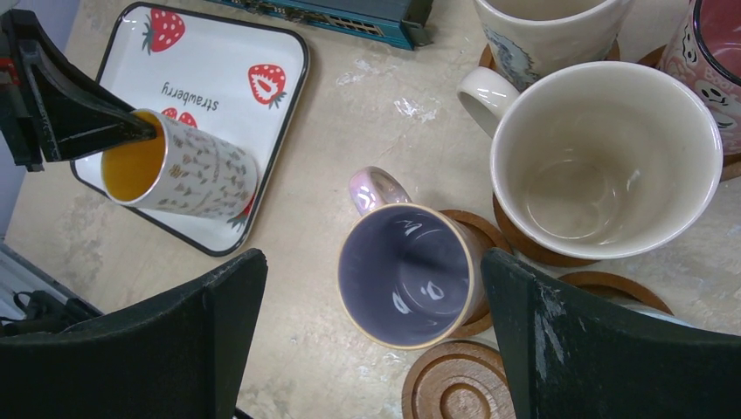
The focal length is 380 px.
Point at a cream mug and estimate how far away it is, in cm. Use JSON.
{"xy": [608, 148], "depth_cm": 24.6}
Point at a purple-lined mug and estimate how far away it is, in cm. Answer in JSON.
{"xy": [412, 294], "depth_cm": 33.1}
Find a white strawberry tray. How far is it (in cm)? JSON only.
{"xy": [207, 69], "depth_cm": 47.6}
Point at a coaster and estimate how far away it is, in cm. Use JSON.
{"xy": [456, 388], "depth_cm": 31.7}
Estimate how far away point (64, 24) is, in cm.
63.2
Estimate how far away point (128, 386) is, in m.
0.068
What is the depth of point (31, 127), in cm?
28.2
